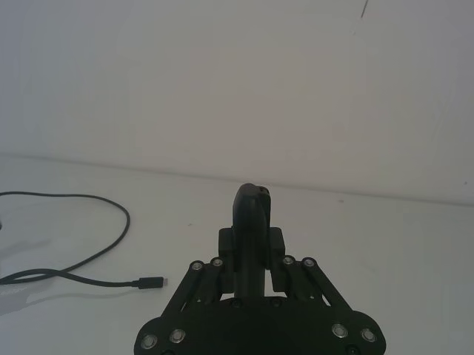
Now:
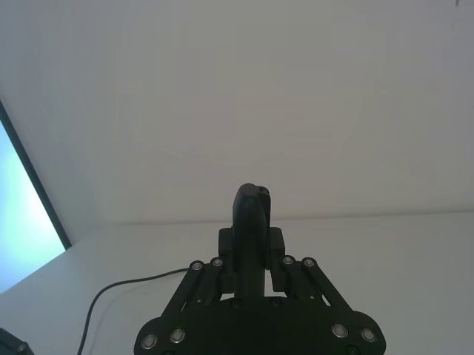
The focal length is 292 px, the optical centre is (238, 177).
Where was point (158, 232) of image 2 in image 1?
[59, 162]
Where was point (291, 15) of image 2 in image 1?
out of view
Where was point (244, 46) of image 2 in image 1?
out of view
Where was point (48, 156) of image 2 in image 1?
out of view
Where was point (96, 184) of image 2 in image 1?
out of view
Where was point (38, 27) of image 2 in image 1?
out of view
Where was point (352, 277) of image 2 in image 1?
hidden
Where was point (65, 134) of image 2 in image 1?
out of view
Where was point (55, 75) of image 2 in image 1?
out of view
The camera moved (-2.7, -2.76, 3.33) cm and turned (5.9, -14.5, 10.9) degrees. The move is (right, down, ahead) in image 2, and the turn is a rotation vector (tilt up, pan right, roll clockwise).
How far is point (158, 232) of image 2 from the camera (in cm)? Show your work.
Same point in image 1: (59, 162)
Lens distortion: small
Corrected for the turn = (59, 162) rotated by (-5.9, 14.5, -10.9) degrees = (151, 216)
Shift in y = 216 − 232 = -16 px
Pixels from centre = 216 − 177 = 39 px
Depth = (focal length × move down − pixels from centre × move ahead) / shift = (292 × (-2.76) − 39 × 3.33) / (-16) = (-805.92 − 129.87) / (-16) = -935.79 / (-16) = 58.5 cm
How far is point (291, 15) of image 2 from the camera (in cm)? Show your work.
Same point in image 1: out of view, so can't triangulate
Depth by eye ≈ 45.6 cm
